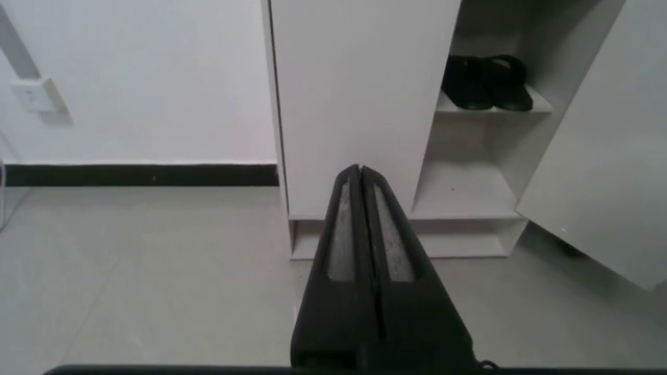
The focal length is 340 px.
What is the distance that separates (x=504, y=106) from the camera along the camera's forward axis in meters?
0.587

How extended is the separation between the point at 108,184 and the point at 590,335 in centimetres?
118.4

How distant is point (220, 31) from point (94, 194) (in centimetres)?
56.4

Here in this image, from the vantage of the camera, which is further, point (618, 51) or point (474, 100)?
point (474, 100)

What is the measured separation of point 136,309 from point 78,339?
0.106 m

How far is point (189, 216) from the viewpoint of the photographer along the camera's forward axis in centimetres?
85.8

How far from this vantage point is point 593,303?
28.03 inches

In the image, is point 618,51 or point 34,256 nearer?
point 618,51

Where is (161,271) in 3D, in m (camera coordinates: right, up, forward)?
(-0.371, -0.175, 0.743)

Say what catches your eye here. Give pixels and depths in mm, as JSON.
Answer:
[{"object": "black slippers", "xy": [488, 83], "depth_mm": 638}]

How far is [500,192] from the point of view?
747mm

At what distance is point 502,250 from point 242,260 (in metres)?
0.595

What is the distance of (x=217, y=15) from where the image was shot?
671 mm

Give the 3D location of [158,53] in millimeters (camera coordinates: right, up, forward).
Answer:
(-362, 290, 716)

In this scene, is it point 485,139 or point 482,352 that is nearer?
point 482,352

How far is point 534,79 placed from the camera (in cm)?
66.5

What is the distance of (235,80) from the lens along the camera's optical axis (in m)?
0.758

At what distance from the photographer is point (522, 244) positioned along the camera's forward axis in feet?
2.687
